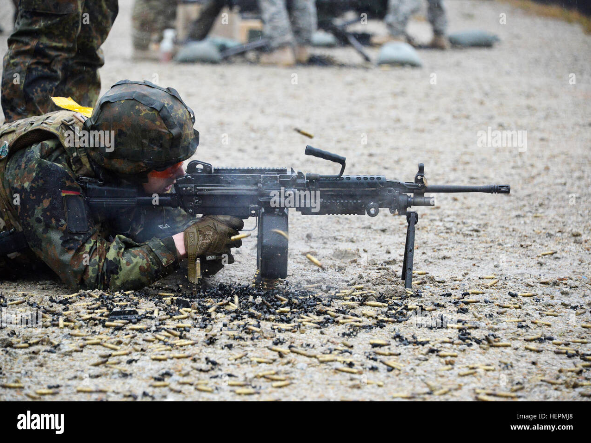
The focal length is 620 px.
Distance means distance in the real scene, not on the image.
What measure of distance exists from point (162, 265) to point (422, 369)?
181cm

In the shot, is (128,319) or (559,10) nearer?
(128,319)

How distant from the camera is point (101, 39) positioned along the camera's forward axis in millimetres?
5932

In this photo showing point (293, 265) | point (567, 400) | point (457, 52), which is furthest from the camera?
point (457, 52)

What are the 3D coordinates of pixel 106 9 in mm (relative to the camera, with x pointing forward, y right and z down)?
(5858, -1789, -2010)

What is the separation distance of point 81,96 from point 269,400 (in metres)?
3.96

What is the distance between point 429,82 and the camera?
12.6 metres

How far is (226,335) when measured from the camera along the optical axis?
3716 mm

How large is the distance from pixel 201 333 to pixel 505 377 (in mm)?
1752

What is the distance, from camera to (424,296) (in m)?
4.40

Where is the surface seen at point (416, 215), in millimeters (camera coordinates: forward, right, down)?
(4305, 838, -42)

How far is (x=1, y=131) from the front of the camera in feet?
13.8

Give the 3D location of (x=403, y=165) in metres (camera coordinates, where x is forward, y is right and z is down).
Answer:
(7.95, 1.38, -0.73)

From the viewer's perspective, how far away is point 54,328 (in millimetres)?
3737

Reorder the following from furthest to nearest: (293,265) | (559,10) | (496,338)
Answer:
(559,10) > (293,265) > (496,338)

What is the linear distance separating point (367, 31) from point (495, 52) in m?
4.55

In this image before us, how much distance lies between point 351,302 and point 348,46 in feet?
48.7

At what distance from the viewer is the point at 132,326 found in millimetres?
3751

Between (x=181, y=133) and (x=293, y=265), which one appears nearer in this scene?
(x=181, y=133)

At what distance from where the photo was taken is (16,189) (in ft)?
13.0

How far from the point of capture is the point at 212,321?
12.8ft

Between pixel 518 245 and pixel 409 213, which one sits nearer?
pixel 409 213

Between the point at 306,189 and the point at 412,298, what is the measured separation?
42.5 inches
